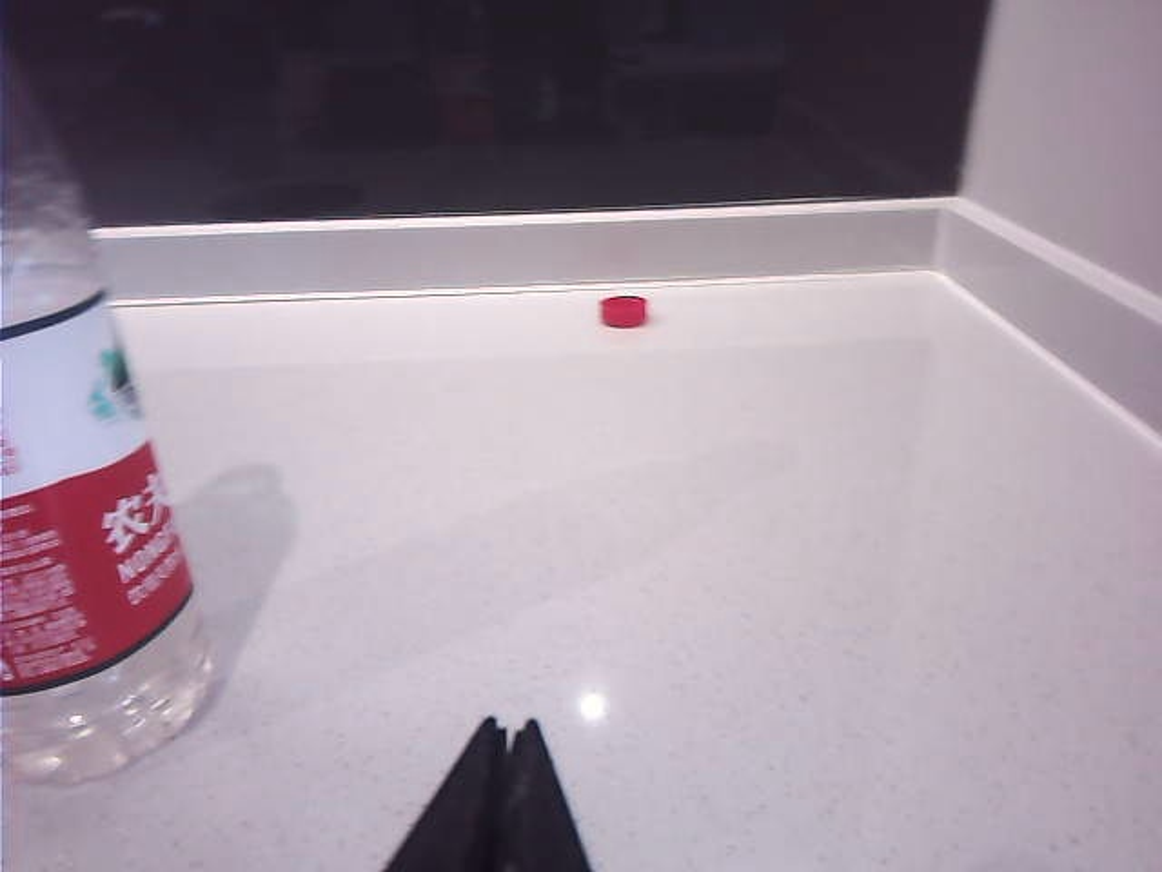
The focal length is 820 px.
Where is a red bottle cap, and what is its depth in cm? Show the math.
Location: (621, 309)
Opposite edges: (600, 311), (649, 311)
Size in pixels = 649 − 600 = 49 px
Actual size ≈ 3.3 cm
Distance from the camera = focal length × actual size ÷ size in pixels = 820 × 3.3 ÷ 49 = 55.2 cm
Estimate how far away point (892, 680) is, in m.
0.25
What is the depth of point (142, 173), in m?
0.60
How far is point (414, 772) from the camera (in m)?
0.23
